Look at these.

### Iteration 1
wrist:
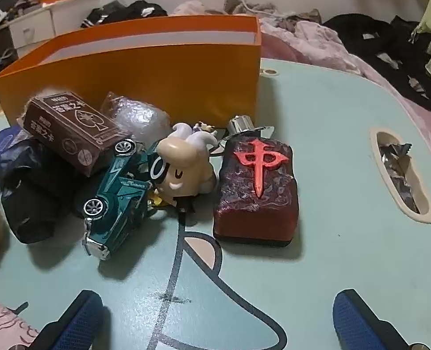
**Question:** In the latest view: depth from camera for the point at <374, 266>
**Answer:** Around 4.8 inches.

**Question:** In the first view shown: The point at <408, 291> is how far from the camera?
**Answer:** Around 4.3 inches.


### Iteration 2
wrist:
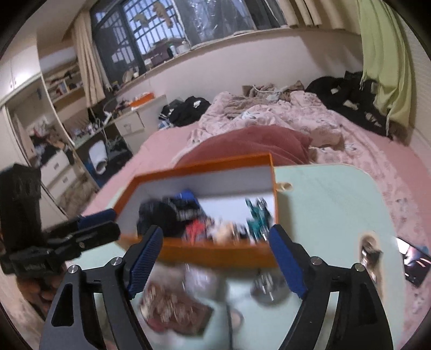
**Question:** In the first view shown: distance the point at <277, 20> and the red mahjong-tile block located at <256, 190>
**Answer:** Around 46.6 inches.

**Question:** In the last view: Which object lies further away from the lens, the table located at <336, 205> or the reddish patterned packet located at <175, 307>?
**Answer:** The table.

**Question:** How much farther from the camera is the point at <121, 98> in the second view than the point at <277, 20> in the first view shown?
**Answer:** 20.8 inches.

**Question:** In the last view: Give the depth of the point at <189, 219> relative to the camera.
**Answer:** Around 8.2 inches.

